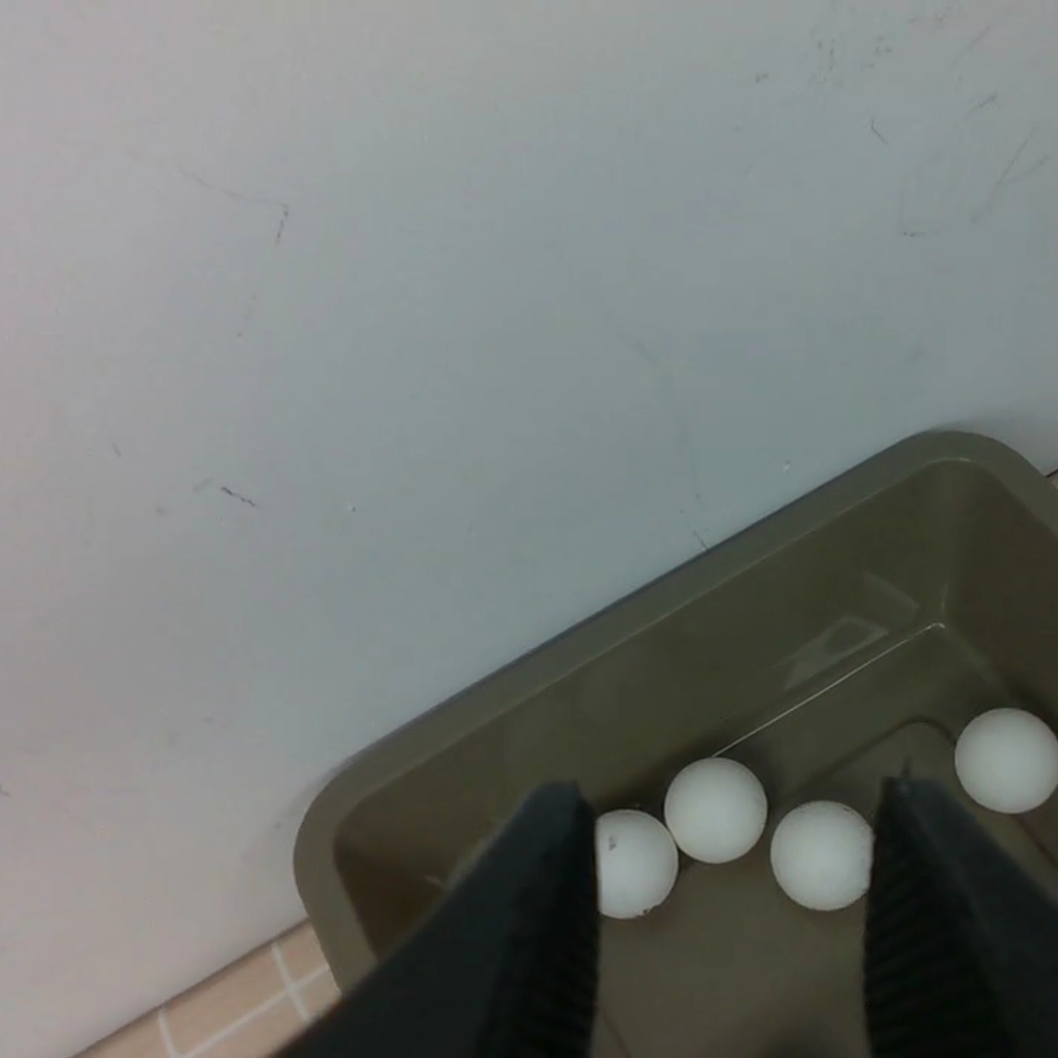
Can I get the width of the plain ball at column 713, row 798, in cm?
3.9cm

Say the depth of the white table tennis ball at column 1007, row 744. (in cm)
50.8cm

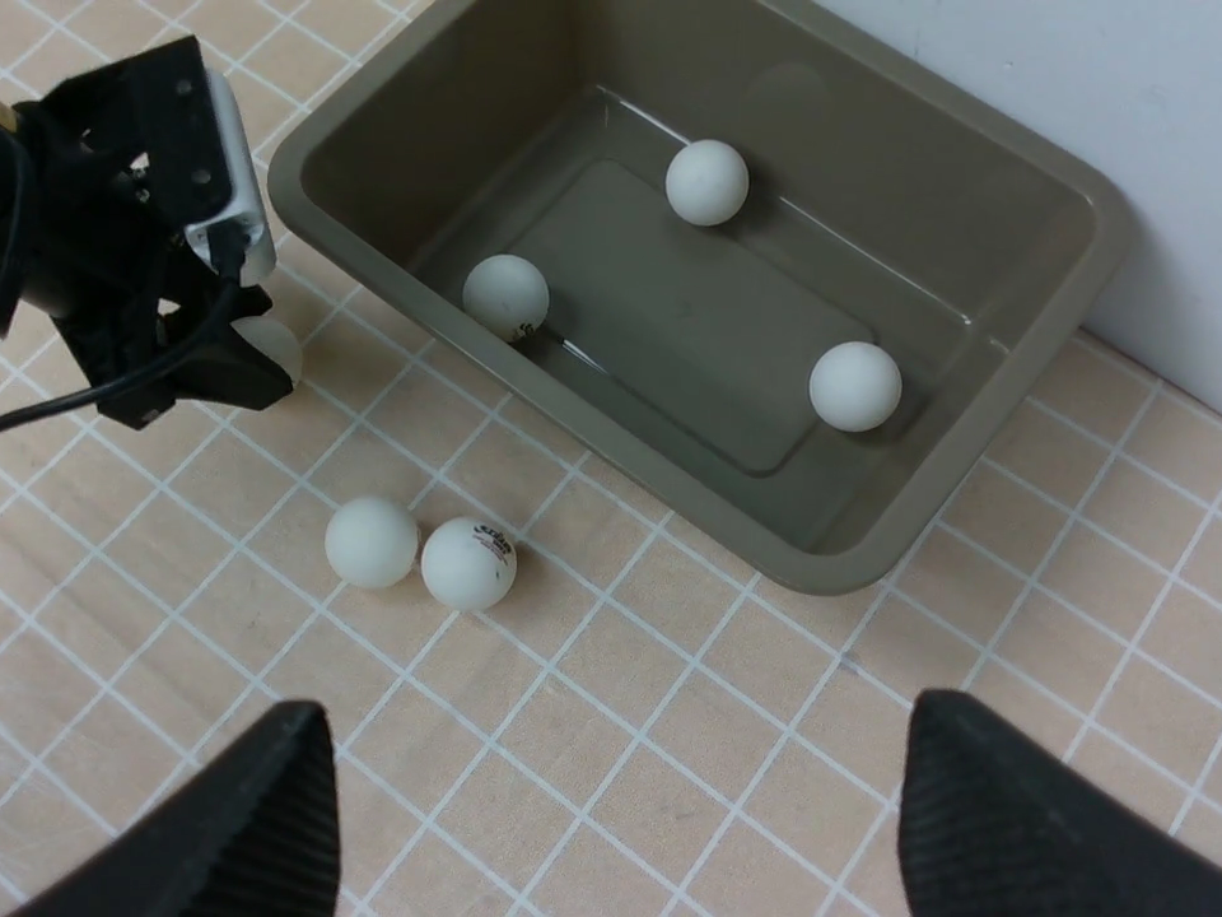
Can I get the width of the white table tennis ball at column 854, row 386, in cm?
4.0cm

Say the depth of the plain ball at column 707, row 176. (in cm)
55.1cm

